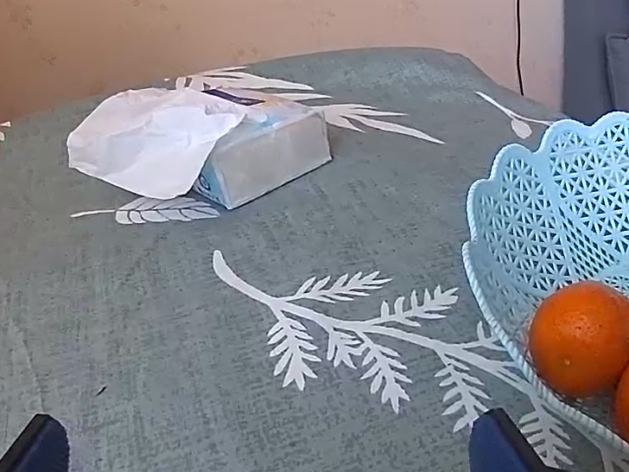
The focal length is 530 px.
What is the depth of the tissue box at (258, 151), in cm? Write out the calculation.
Physical span: about 5.1 cm
Edge pixels: (243, 119), (277, 188)
Apparent span = sqrt((277 - 243)^2 + (188 - 119)^2) = 77 px
Depth = focal length * physical span / apparent span = 530 * 5.1 / 77 = 35.1 cm
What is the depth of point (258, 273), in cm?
28.3
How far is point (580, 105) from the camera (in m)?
1.39
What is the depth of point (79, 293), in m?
0.29
